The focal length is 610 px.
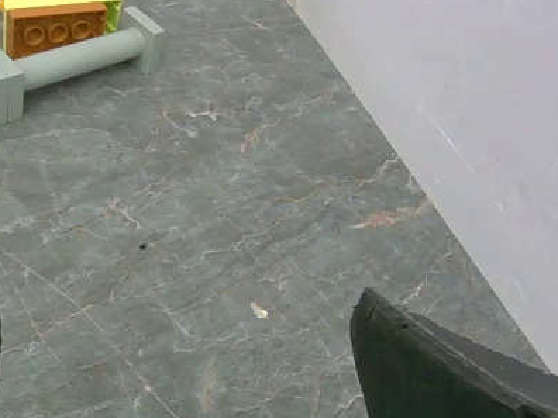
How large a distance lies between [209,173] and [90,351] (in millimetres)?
137

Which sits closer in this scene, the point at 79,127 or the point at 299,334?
the point at 299,334

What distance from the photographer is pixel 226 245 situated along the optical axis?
1.041ft

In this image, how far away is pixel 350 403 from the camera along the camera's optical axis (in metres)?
0.278

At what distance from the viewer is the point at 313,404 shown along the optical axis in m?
0.271

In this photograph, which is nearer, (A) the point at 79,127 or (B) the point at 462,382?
(B) the point at 462,382

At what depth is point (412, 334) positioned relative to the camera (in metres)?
0.117

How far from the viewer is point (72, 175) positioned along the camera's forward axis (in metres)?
0.314

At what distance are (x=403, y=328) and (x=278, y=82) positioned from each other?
0.344 meters

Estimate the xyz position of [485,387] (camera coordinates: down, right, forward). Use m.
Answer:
(0.026, 0.029, 0.092)

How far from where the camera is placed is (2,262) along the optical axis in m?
0.261

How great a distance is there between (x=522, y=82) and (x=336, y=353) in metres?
0.215

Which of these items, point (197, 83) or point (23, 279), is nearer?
point (23, 279)

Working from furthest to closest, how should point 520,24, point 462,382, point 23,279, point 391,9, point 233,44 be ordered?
1. point 391,9
2. point 233,44
3. point 520,24
4. point 23,279
5. point 462,382

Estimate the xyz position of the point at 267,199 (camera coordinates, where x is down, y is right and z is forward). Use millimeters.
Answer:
(-6, -8, 353)

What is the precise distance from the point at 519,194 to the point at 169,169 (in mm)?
216

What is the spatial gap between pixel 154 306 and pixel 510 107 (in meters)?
0.261

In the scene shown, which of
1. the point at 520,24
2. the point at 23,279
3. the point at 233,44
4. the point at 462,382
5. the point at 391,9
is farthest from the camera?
the point at 391,9

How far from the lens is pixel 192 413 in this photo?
246 mm

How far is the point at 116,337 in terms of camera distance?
25.7 cm

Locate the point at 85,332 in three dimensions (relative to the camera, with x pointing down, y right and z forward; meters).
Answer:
(0.054, -0.084, 0.252)

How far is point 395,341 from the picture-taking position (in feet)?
0.405

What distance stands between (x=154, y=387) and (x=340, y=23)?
39.5 cm
